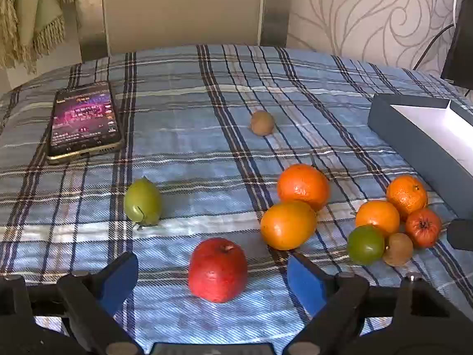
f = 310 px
**Question:** Would cropping away the right half of this picture keep the phone in view?
**Answer:** yes

**Question:** For a person standing where the camera is and facing the same way, which hand, right or left, is farther from the phone?
**Answer:** right

**Question:** If a printed copy of the photo were rotated by 180 degrees twice, where would the plaid cloth near (27,216) be, left or right?
**Answer:** left

**Question:** With the camera held level facing north, which way from centre lies the plaid cloth near (27,216), east or west?
**Answer:** west

**Question:** With scissors working up from the picture's bottom, which of the red apple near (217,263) or the phone do they reach first?
**Answer:** the red apple

**Question:** If the two were slid sideways, each keeping its distance from the camera, until they overlapped in the picture, which of the phone or the red apple would be on top?
**Answer:** the red apple

